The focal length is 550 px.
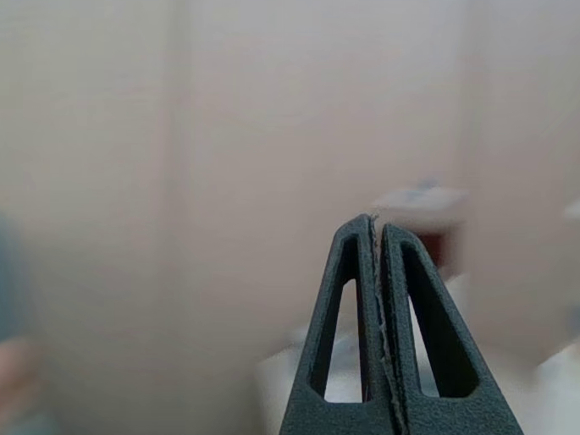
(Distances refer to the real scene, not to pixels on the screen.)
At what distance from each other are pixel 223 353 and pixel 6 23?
102.6 cm

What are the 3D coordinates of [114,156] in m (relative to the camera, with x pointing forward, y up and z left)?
(1.492, 0.160, 0.461)

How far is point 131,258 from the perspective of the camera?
149.9cm

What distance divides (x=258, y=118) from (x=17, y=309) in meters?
0.78

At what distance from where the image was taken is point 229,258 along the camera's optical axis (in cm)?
152.4

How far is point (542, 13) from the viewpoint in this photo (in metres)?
1.54

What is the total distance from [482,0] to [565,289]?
863 millimetres

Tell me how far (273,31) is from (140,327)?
88.2 centimetres

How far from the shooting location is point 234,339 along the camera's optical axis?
1528 mm

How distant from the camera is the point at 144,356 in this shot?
1.51 meters

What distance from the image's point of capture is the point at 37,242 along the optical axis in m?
1.47

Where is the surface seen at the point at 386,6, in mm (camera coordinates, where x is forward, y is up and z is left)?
(1537, 579, -268)

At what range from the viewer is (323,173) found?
1542 mm

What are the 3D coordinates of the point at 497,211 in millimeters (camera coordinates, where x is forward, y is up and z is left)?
(1558, 15, -601)

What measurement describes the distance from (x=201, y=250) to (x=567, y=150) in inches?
42.78

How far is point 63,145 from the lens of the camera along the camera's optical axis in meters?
1.48

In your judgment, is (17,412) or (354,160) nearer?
(17,412)

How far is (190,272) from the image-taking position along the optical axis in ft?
4.97

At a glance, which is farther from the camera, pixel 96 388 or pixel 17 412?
pixel 96 388

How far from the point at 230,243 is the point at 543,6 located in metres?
1.10
